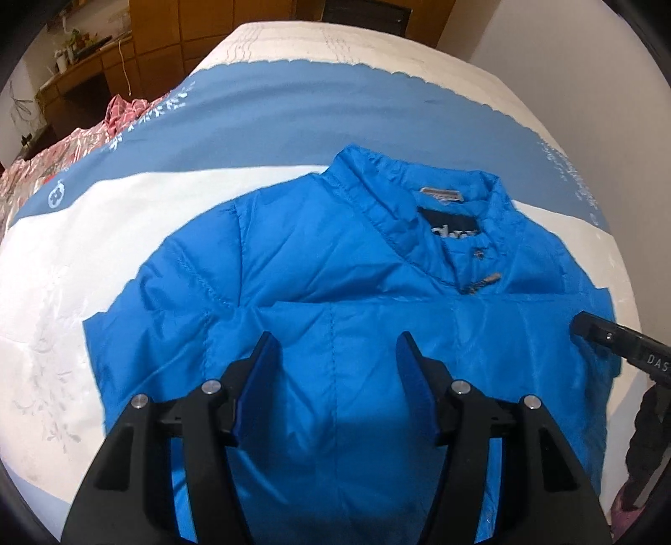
Depth to the surface at 310,60, please.
12.6 inches

depth from camera for the surface at 431,473
3.4 inches

Camera distance of the surface at 506,172?
10.8 inches

